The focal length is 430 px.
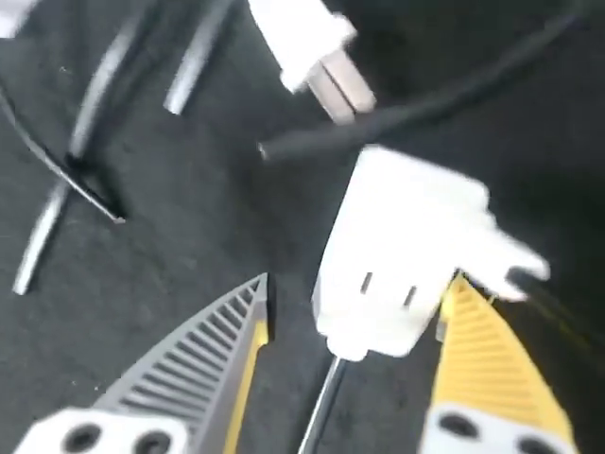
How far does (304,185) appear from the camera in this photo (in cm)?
13.2

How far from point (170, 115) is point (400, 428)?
123mm

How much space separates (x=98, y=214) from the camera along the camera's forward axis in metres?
0.147

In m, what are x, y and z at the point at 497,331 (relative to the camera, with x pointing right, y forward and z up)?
(0.047, 0.098, -0.025)

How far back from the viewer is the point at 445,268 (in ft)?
0.367

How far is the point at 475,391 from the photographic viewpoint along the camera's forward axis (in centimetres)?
8.3

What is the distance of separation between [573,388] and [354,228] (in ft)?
0.266

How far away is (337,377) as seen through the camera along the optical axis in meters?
0.139

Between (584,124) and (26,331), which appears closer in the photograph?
(584,124)

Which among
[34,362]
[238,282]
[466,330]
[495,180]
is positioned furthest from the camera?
[34,362]

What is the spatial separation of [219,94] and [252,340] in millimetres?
74

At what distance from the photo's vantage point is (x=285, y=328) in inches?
5.52

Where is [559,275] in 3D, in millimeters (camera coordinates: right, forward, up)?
(75, 121, -15)

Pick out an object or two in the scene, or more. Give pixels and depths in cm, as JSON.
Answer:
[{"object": "loose plug", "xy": [317, 57], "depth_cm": 11.6}, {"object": "white outlet socket", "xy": [397, 265], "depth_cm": 11.4}]

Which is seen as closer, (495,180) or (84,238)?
(495,180)

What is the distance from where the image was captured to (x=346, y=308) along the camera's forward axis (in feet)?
0.393

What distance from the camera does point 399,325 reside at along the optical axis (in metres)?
0.117

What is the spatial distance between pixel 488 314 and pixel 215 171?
0.088 metres
